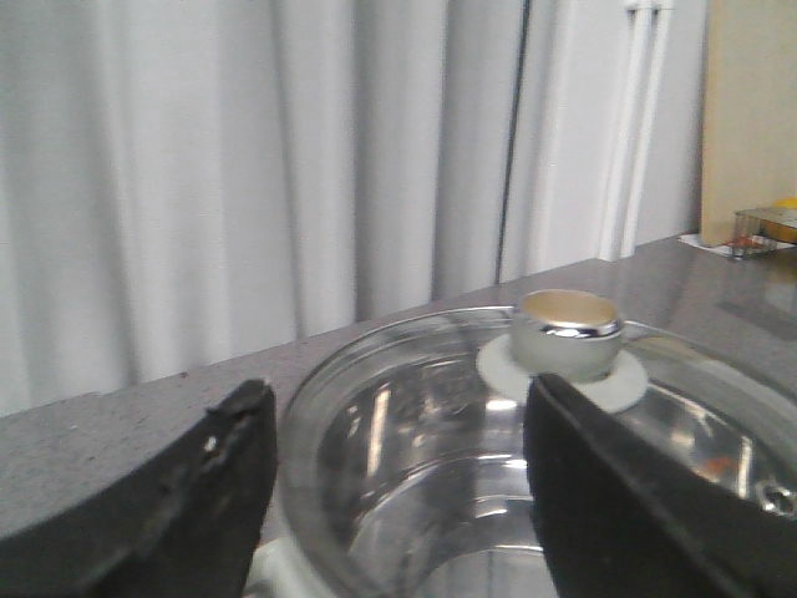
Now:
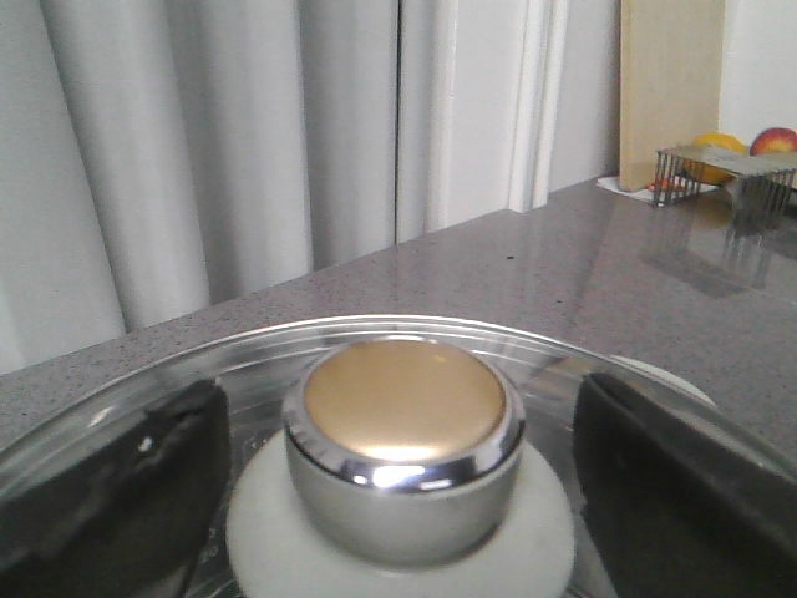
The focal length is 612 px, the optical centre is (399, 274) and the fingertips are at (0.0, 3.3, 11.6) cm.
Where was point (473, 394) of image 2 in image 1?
[599, 309]
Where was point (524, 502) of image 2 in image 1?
[621, 367]
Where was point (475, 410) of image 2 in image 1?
[600, 315]
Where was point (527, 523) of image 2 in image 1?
[623, 375]
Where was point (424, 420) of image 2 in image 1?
[577, 315]
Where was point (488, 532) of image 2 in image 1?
[605, 374]
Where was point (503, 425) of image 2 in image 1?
[613, 320]
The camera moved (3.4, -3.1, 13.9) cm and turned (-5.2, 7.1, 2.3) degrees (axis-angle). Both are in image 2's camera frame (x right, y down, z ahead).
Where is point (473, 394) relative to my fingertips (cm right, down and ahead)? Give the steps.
Same point in image 1: (599, 309)
Lens distortion: small
With the camera's turn undone = (599, 309) rotated by (5.2, -7.1, -2.3) degrees = (518, 247)
Shift in y = 247 − 394 = -147 px
Pixels from centre = 247 − 274 = -27 px
Depth = (focal length × move down − pixels from centre × move ahead) ÷ shift = (612 × (-3.1) − (-27) × 13.9) ÷ (-147) = (-1897.2 − (-375.3)) ÷ (-147) = -1521.9 ÷ (-147) = 10.4 cm
Right of the camera = (x − centre x) × depth ÷ focal length = (473 − 399) × 10.4 ÷ 612 = 1.3 cm
Down from the camera = (y − centre y) × depth ÷ focal length = (394 − 274) × 10.4 ÷ 612 = 2.0 cm
Offset = (right, down, depth) − fingertips = (1.3, 2.0, 10.4) − (0.0, 3.3, 11.6) = (1.3, -1.3, -1.2) cm
Between the fingers? maybe
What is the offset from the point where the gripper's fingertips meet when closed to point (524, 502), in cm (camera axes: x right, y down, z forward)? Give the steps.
Same point in image 1: (621, 367)
Lens distortion: small
With the camera's turn undone = (621, 367) rotated by (5.2, -7.1, -2.3) degrees = (539, 301)
Shift in y = 301 − 502 = -201 px
Pixels from centre = 301 − 274 = 27 px
Depth = (focal length × move down − pixels from centre × move ahead) ÷ shift = (612 × (-3.1) − 27 × 13.9) ÷ (-201) = (-1897.2 − 375.3) ÷ (-201) = -2272.5 ÷ (-201) = 11.3 cm
Right of the camera = (x − centre x) × depth ÷ focal length = (524 − 399) × 11.3 ÷ 612 = 2.3 cm
Down from the camera = (y − centre y) × depth ÷ focal length = (502 − 274) × 11.3 ÷ 612 = 4.2 cm
Offset = (right, down, depth) − fingertips = (2.3, 4.2, 11.3) − (0.0, 3.3, 11.6) = (2.3, 0.9, -0.3) cm
Between the fingers? maybe
